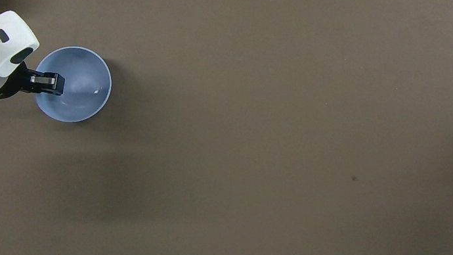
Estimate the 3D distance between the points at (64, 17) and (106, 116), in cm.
21.1
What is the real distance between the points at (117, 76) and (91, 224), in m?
0.27
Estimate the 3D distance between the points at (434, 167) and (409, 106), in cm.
12.0
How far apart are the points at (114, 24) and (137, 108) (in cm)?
17.1
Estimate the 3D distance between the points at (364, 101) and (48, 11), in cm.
63.0
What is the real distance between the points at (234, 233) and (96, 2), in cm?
51.1
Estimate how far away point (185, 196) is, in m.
0.83
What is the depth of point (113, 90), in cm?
83.6
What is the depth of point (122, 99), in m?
0.85
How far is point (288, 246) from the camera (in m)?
0.82
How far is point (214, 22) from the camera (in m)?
0.87
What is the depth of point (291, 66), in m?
0.86
